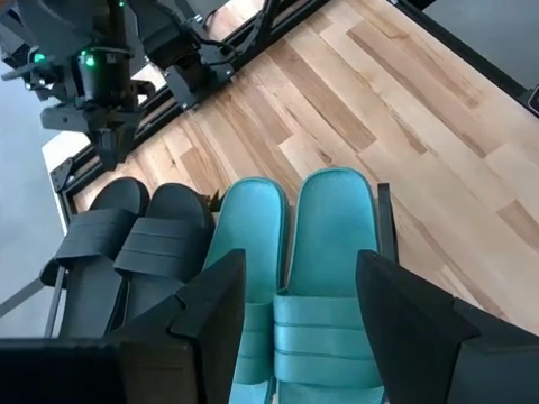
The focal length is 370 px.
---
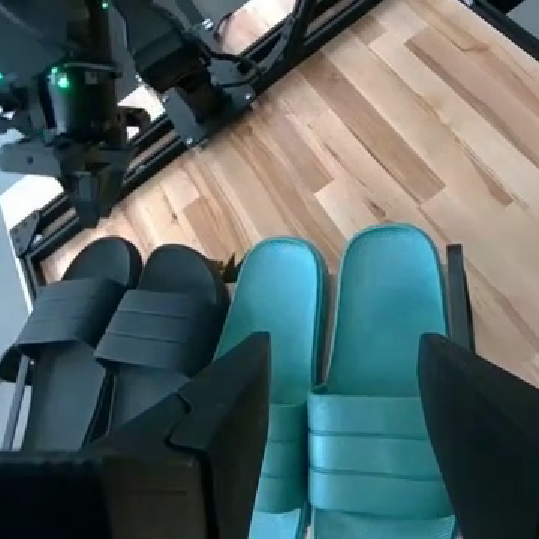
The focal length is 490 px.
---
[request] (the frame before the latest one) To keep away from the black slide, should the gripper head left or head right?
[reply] right
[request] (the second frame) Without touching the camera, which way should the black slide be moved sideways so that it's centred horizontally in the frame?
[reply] right
